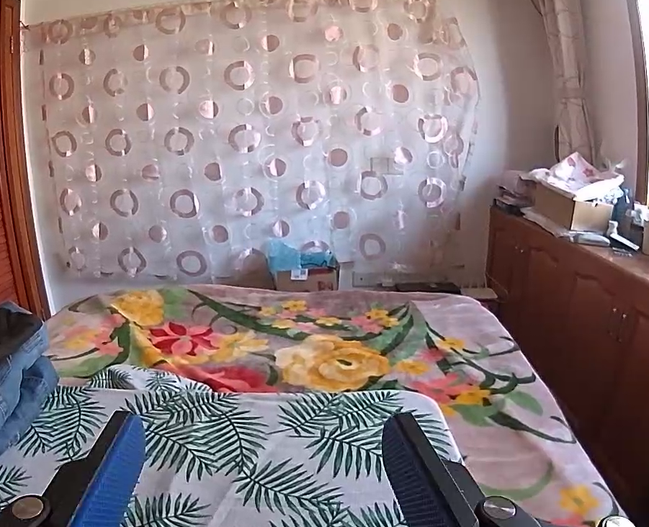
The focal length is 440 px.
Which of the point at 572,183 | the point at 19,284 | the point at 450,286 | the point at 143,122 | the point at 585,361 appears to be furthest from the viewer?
the point at 450,286

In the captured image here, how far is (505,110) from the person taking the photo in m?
2.140

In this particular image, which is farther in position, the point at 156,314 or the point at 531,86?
the point at 531,86

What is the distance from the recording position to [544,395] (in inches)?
39.06

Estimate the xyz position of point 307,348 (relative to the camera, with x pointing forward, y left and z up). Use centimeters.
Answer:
(124.5, 4.7, -23.9)

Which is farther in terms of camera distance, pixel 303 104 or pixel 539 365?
pixel 303 104

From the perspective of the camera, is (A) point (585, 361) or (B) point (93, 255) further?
(B) point (93, 255)

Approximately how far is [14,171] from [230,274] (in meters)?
1.247

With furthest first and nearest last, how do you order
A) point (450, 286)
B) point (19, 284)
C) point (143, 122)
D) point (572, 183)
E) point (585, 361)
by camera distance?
point (450, 286) → point (143, 122) → point (572, 183) → point (585, 361) → point (19, 284)

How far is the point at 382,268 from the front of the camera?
7.466 feet

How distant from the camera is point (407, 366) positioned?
114.9cm

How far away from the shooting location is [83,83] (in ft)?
6.327

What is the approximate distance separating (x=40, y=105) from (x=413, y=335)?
215.9 centimetres

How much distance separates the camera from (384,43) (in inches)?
78.95

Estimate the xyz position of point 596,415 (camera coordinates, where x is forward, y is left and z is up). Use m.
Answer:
(1.309, -0.995, -0.501)

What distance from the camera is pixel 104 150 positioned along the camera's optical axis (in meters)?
2.034

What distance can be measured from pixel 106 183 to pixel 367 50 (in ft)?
4.861

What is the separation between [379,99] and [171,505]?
205.3cm

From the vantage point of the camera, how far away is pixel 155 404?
1.714ft

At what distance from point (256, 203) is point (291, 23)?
0.937 meters

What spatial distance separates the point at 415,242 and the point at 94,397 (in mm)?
1917

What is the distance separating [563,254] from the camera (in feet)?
5.288

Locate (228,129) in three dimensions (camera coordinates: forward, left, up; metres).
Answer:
(2.077, 0.451, 0.661)
